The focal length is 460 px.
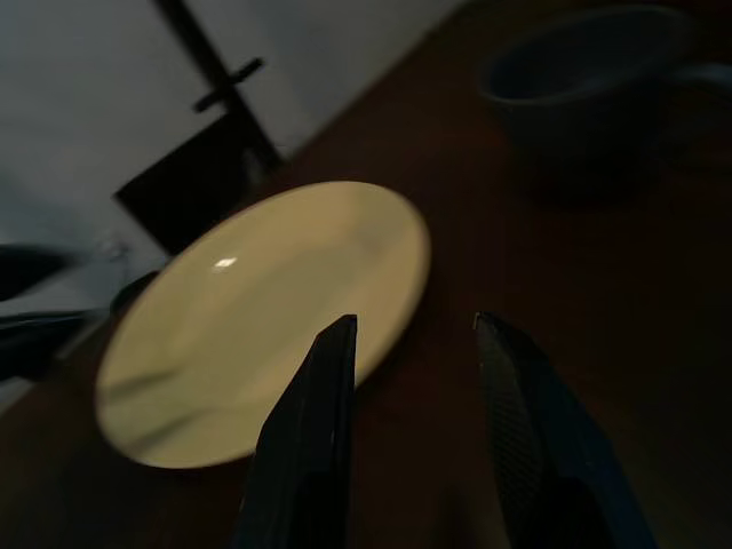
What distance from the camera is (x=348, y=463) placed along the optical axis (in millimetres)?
75

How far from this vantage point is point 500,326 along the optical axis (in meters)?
0.096

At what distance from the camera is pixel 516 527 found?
0.242 feet

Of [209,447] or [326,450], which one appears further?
[209,447]

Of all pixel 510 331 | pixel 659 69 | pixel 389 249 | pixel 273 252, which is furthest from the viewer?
pixel 273 252

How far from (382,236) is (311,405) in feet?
0.623

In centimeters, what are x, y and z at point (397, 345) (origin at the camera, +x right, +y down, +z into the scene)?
(1.4, 3.4, 20.8)

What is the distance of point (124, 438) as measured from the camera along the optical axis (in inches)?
9.01

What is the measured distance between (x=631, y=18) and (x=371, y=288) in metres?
0.188

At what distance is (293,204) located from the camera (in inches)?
13.04

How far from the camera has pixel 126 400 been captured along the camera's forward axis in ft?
0.833

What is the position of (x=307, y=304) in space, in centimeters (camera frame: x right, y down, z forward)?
(-3.4, 2.0, 26.1)

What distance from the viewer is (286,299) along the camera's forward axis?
275 millimetres

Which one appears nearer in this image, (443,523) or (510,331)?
(510,331)

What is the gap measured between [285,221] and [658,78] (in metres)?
0.230

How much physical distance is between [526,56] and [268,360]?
21.9 centimetres

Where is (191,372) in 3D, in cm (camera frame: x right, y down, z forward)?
(-9.9, 5.8, 26.1)

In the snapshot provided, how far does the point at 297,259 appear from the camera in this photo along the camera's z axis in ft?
0.981

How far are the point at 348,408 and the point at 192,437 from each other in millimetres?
163

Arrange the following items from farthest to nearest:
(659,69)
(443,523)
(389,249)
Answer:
(389,249)
(659,69)
(443,523)

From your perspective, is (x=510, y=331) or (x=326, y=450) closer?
(x=326, y=450)

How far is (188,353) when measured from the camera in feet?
0.907
